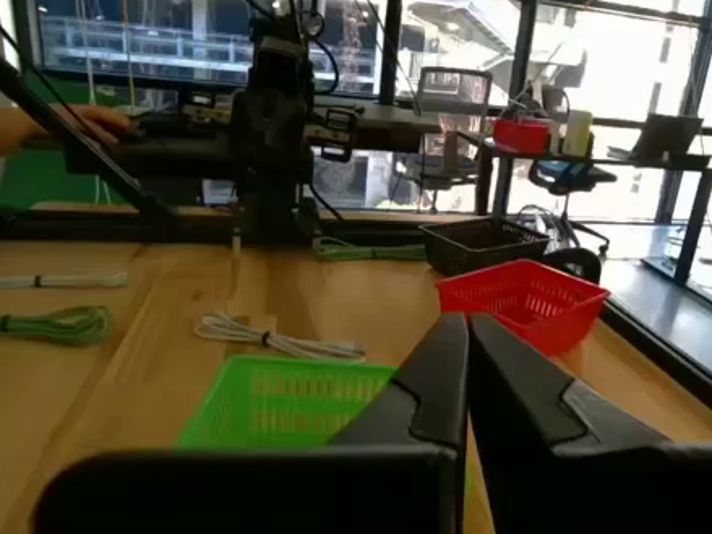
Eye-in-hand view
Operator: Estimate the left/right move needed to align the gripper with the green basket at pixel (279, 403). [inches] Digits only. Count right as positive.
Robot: -4.3
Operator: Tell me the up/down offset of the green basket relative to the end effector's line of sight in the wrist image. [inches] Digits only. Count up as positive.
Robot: -6.8
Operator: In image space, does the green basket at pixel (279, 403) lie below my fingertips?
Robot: yes
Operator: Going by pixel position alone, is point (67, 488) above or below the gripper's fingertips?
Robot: below
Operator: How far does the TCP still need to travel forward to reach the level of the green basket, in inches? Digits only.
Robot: 8.0
